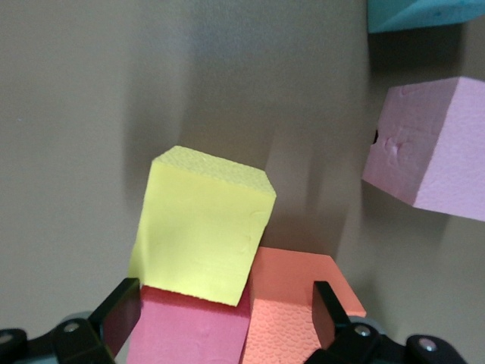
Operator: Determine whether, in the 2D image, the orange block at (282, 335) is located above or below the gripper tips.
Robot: below
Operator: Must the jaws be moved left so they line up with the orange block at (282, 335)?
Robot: nope
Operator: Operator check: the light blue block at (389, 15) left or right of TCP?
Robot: right
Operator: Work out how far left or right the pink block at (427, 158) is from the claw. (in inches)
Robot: right 4 in
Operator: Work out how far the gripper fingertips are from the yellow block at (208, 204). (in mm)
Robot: 60 mm
